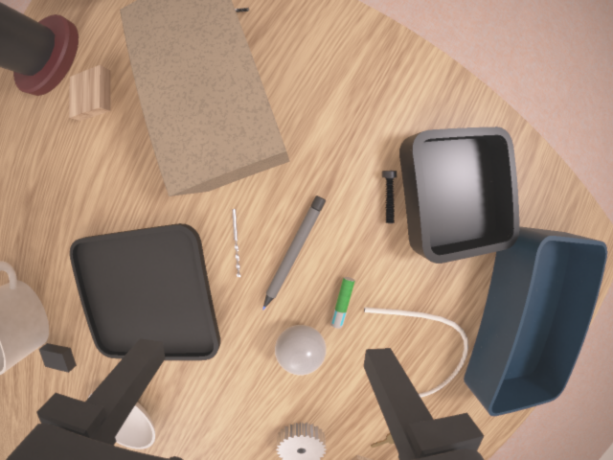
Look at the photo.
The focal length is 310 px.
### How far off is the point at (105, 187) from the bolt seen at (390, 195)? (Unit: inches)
9.8in.

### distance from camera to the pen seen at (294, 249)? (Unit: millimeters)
244mm.

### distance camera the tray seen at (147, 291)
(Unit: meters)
0.252m.

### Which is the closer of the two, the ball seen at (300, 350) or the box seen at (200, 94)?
The box.

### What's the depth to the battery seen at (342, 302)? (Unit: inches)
9.9in.

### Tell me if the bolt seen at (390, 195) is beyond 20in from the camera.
No.

